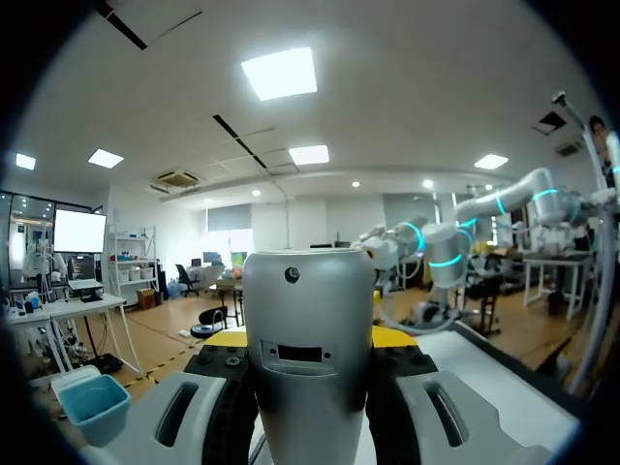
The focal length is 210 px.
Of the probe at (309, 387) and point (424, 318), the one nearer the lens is the probe at (309, 387).
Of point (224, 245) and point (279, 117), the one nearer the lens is point (279, 117).
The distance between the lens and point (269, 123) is 218 cm.
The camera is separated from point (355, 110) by 202 cm.
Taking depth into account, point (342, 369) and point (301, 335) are 2 cm apart.
